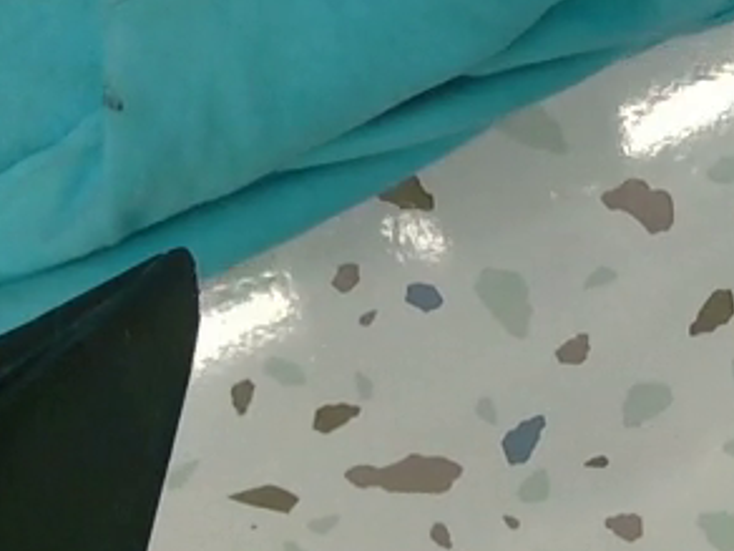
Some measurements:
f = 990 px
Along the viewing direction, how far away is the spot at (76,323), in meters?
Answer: 0.118
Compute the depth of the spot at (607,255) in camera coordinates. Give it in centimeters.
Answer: 25.2
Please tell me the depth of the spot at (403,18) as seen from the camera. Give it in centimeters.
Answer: 19.6
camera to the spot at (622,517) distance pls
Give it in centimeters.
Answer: 27.7
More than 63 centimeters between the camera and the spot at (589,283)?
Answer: No
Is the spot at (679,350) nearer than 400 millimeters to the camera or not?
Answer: Yes
